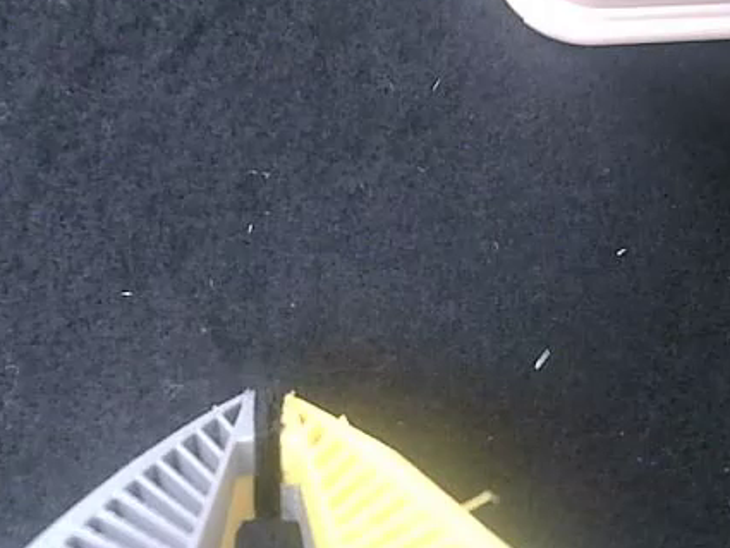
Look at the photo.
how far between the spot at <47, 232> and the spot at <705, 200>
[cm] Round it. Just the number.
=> 14
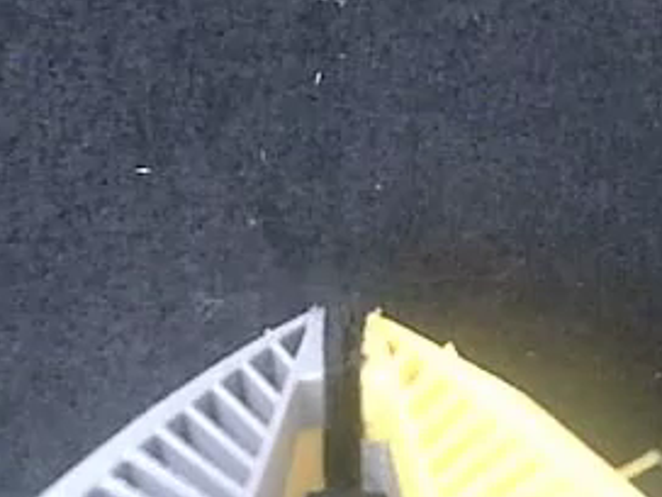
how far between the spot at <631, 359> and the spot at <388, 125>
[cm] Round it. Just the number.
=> 5
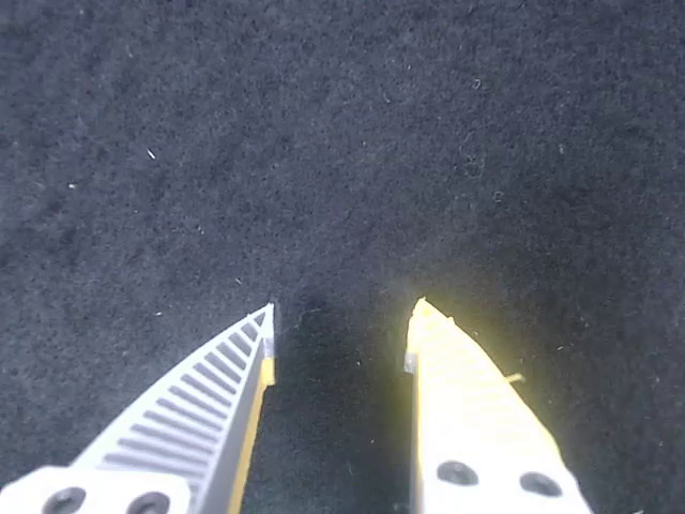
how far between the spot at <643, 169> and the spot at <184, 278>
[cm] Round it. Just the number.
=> 13
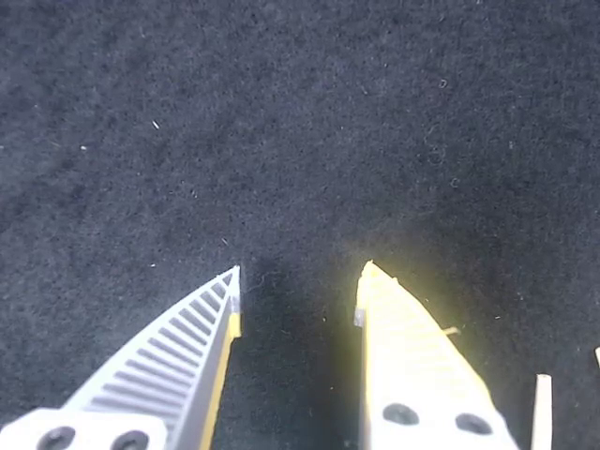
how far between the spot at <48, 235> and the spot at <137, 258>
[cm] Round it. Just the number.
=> 3
